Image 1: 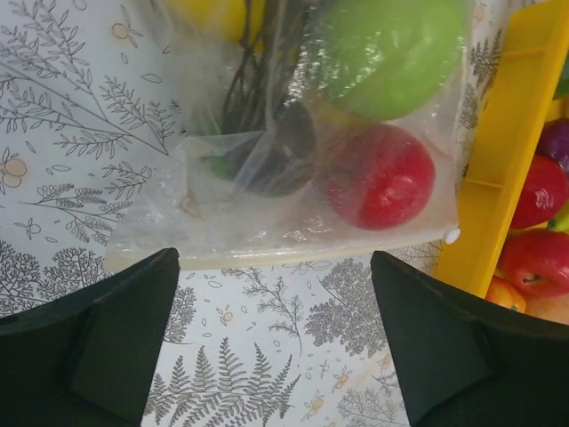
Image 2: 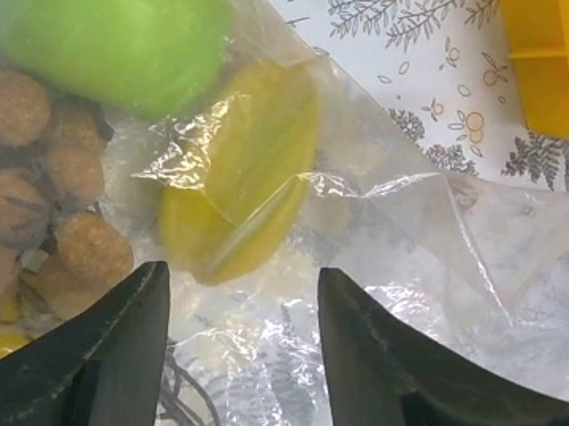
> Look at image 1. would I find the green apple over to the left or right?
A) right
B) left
A)
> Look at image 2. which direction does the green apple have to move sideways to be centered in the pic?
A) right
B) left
A)
